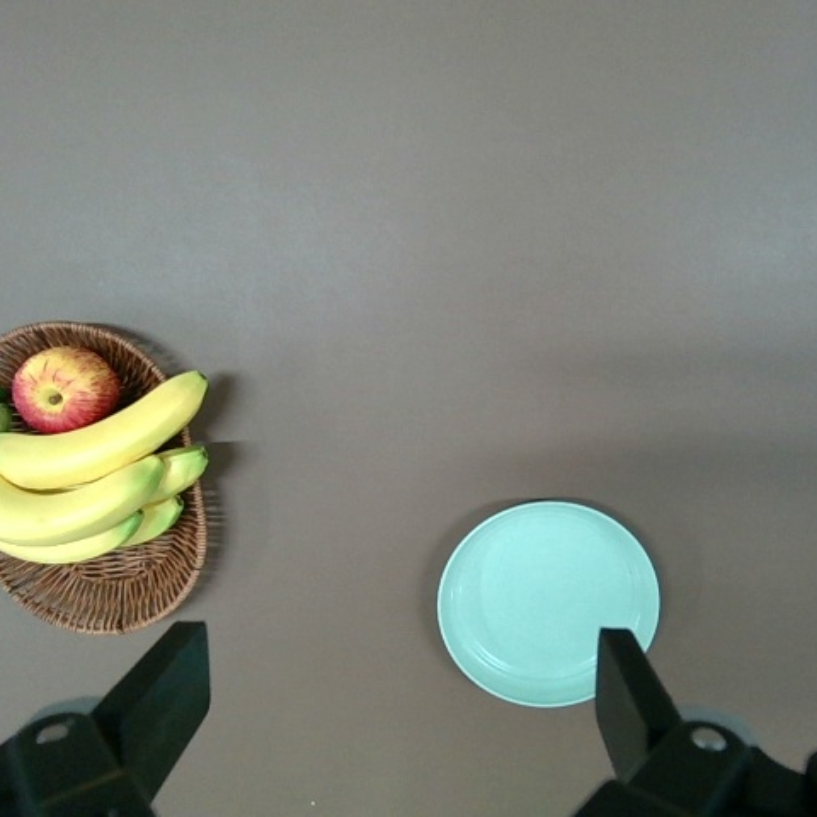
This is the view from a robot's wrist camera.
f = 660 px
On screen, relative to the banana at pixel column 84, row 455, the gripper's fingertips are lower.
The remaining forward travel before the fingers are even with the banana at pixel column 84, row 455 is 34 centimeters.
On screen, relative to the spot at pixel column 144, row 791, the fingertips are higher.
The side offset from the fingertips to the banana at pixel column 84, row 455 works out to 27 centimeters left.
